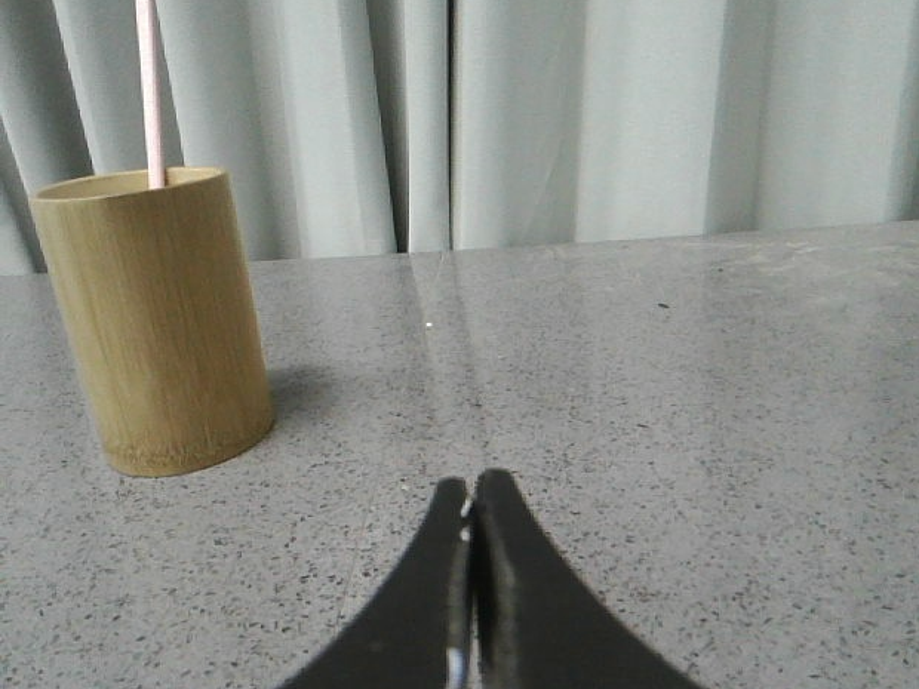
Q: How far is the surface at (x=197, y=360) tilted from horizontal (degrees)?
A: 89°
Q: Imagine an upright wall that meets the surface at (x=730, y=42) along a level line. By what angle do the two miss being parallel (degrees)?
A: 1°
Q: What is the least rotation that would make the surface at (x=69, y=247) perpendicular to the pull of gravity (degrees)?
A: 89°
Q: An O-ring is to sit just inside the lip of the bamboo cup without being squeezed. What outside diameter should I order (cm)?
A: 7.7 cm
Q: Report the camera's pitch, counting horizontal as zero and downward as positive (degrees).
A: 22°
